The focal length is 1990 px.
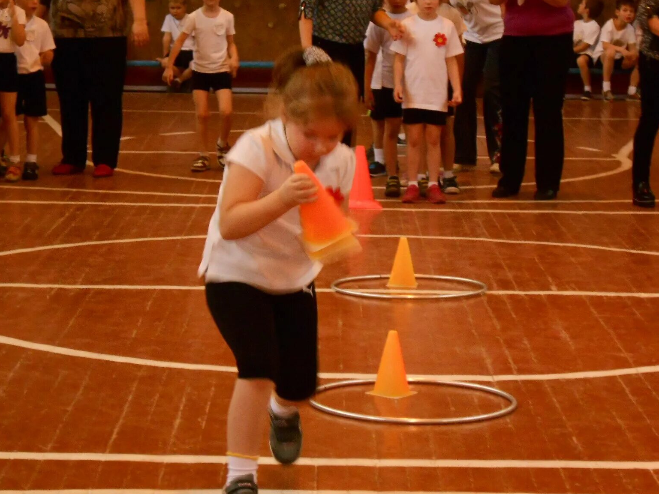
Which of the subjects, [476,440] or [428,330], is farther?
[428,330]

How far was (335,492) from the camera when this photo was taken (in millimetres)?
6533

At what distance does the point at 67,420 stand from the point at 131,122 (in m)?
17.4

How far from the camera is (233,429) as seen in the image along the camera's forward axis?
6230 mm

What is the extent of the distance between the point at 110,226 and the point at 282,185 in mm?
8515

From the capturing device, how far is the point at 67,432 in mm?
7375

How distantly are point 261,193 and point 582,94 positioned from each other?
89.1 feet

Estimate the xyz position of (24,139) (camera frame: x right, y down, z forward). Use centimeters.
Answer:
(-322, -114, 2097)

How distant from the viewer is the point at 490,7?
17.7 m

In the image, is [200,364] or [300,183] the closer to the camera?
[300,183]

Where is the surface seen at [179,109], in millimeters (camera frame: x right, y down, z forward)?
(-2088, -1920, 27728)

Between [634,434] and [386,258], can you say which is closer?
[634,434]

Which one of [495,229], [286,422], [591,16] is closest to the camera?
[286,422]

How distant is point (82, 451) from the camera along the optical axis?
706 cm

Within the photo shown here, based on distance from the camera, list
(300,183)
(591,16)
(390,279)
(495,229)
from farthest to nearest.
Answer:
(591,16) > (495,229) > (390,279) > (300,183)

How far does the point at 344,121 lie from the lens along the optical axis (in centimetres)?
591

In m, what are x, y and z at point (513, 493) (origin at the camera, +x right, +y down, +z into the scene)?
(0.60, 0.81, 6.54)

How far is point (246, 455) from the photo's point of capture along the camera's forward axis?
6255 millimetres

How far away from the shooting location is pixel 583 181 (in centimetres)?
1805

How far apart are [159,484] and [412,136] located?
9.13 m

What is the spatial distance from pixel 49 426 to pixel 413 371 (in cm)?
202

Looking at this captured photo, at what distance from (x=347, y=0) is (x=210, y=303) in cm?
962

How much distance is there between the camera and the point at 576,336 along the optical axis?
32.1 feet
